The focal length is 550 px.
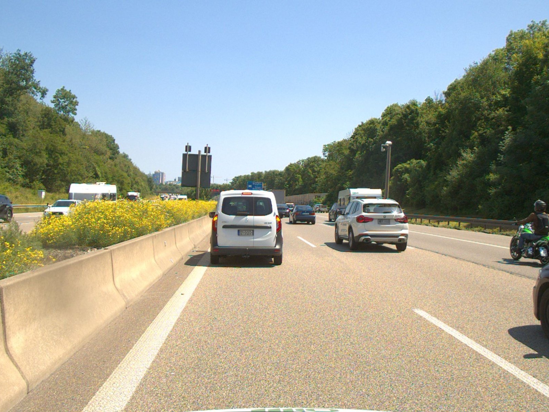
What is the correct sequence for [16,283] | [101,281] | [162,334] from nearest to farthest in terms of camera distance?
[16,283] < [162,334] < [101,281]

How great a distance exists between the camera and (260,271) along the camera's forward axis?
12.4m

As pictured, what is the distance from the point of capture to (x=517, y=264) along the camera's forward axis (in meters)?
14.8

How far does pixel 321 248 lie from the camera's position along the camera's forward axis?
1895 cm

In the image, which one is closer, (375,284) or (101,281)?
(101,281)

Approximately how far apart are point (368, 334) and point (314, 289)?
3308mm

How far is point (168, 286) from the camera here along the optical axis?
389 inches

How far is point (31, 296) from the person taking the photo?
4.76 meters

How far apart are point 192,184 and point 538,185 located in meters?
26.5

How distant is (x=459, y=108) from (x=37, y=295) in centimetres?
6095

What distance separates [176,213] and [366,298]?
9.16 metres

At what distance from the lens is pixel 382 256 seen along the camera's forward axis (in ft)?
53.3

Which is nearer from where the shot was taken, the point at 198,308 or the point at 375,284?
the point at 198,308

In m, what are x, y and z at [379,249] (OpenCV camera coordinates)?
(3.55, 1.40, 18.87)

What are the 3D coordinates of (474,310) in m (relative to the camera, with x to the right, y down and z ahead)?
(2.94, 1.46, 8.20)

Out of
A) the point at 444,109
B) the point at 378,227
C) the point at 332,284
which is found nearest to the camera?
the point at 332,284

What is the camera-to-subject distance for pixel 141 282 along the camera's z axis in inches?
361

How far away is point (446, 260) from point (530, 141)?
3136cm

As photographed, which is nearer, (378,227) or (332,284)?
(332,284)

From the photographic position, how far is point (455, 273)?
12.5 metres

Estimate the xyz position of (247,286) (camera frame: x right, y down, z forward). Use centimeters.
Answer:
(-49, 141, 1014)

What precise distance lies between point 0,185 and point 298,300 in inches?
2884

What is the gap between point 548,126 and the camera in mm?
39577
